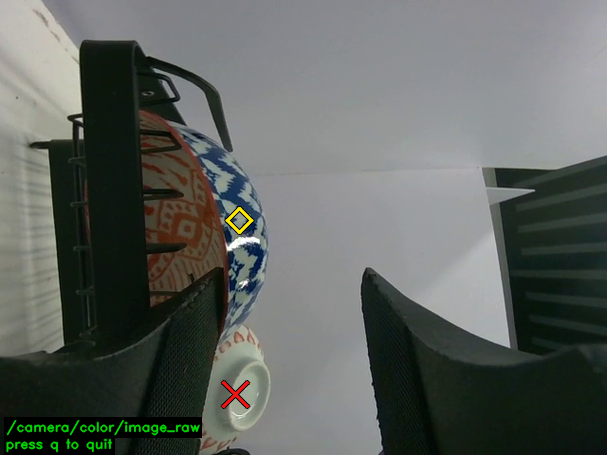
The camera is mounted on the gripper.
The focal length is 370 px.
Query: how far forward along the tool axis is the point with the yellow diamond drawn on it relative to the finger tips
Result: around 2.0 cm
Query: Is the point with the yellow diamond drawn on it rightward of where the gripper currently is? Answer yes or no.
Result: no
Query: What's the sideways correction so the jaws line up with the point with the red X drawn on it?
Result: left: 4.3 cm
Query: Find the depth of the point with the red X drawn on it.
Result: around 25.3 cm
